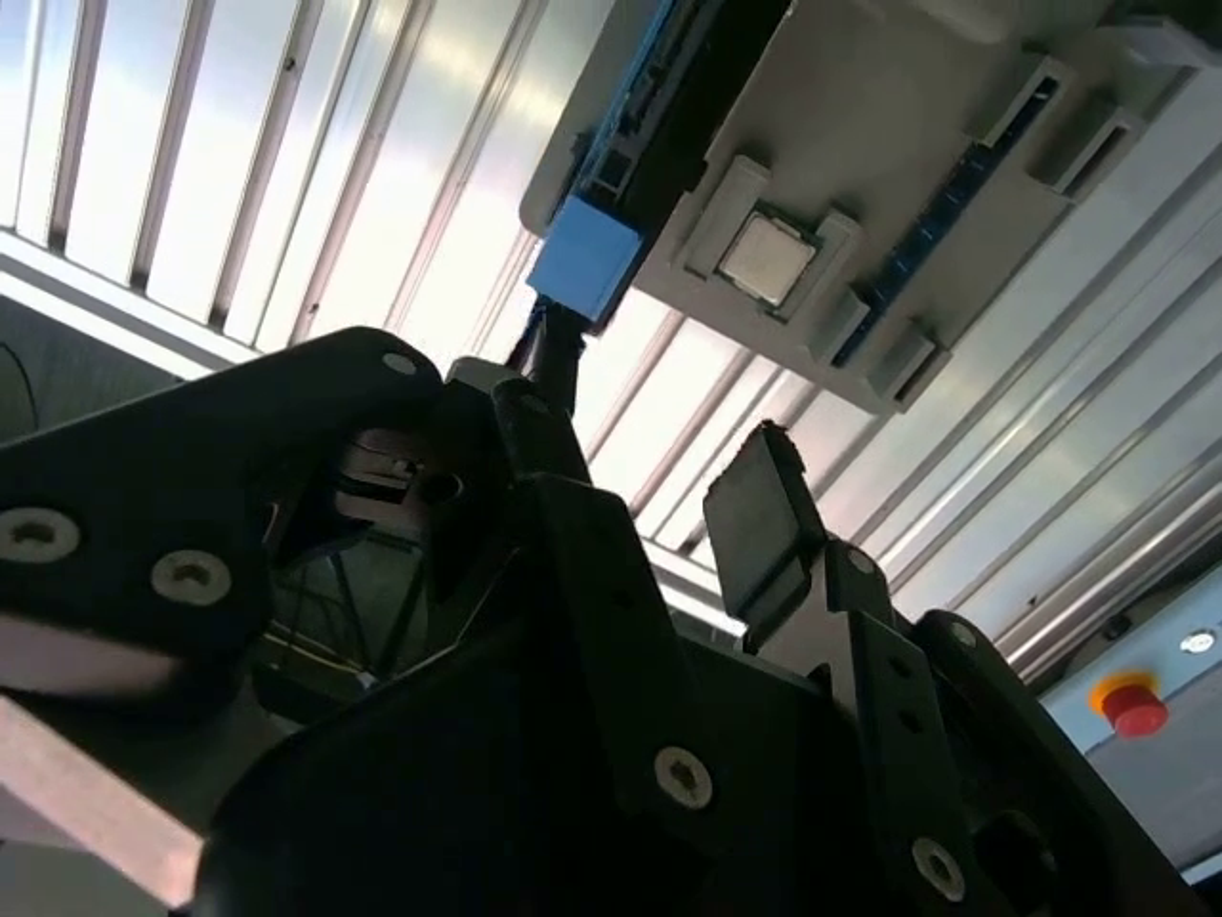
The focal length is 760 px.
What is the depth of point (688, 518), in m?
0.430
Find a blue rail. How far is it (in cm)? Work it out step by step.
Location: (583, 262)
Opposite edges: (559, 303), (612, 217)
Size in pixels = √((612 - 559)² + (303 - 217)²) = 101 px
True size ≈ 2.6 cm
Distance from the camera = focal length × true size / size in pixels = 760 × 2.6 / 101 = 19.6 cm
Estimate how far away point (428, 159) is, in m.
0.335
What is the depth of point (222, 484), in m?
0.074
